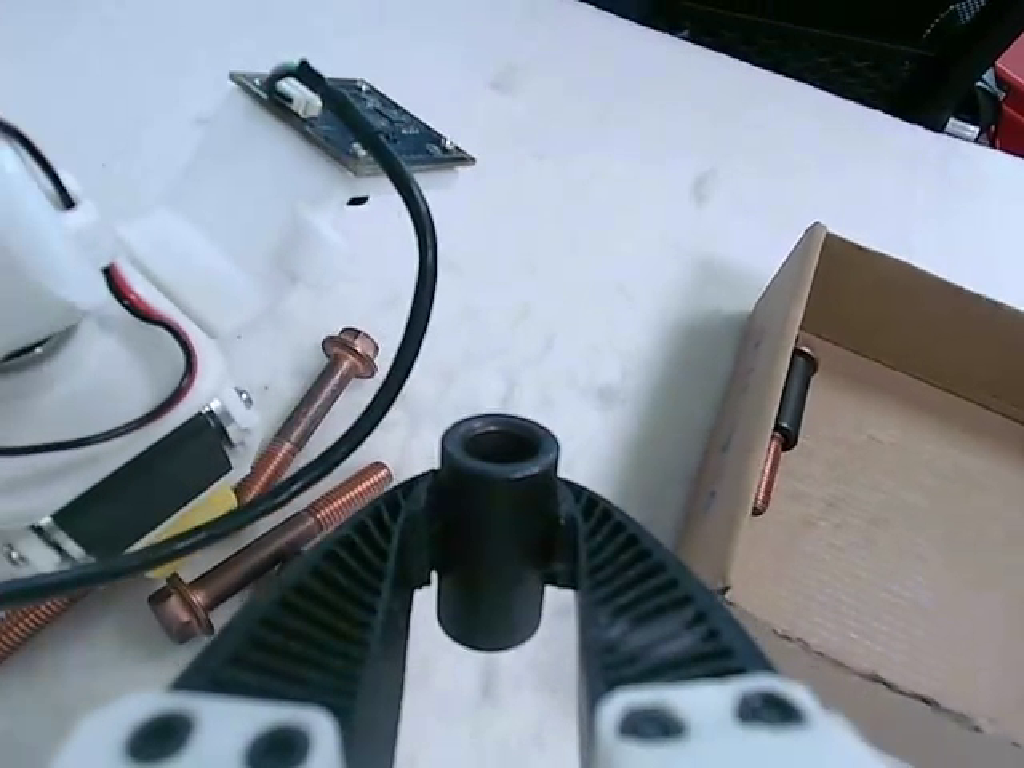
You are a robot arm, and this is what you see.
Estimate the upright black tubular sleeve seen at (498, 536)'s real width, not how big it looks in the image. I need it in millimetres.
22 millimetres.
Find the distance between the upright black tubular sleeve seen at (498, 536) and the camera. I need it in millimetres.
119 millimetres.
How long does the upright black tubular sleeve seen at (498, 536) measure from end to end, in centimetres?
4.2 centimetres.
